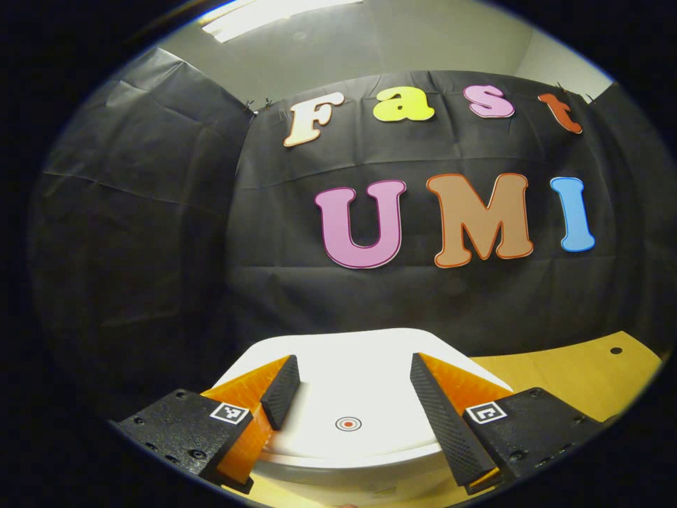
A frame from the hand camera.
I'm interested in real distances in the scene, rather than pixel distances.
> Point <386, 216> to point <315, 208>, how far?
0.248 m.
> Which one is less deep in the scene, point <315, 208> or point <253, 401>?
Point <253, 401>.
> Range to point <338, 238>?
0.708 m.
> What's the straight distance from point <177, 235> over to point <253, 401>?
0.684 m.
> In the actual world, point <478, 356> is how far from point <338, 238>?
0.644 m.
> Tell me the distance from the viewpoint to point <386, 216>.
0.639 m.
